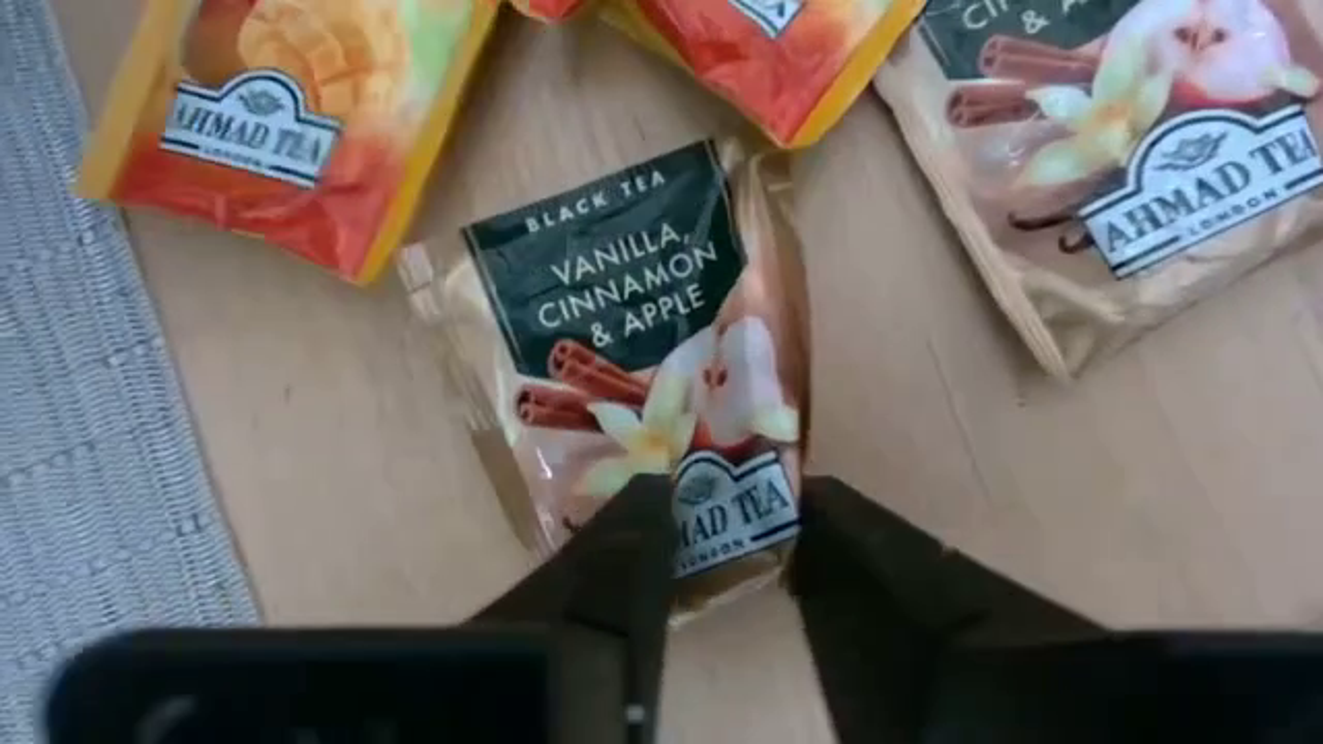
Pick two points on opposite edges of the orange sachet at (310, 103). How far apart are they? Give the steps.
True size ≈ 4.9 cm
Edges: (132, 47), (442, 146)
Size in the image = √((442 − 132)² + (146 − 47)²) = 325 px
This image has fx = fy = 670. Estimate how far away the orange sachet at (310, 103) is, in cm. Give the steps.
Depth = focal length × true size ÷ size in the image = 670 × 4.9 ÷ 325 = 10.1 cm
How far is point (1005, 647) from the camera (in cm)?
5.1
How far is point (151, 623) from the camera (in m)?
0.104
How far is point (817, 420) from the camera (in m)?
0.100
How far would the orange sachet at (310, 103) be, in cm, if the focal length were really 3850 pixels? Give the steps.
Depth = focal length × true size ÷ size in the image = 3850 × 4.9 ÷ 325 = 58.0 cm
